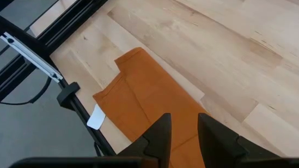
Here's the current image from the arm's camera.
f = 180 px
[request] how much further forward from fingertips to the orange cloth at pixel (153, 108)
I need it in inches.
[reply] 8.3 in from the fingertips.
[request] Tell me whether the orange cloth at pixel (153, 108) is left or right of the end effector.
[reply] Left, I think.
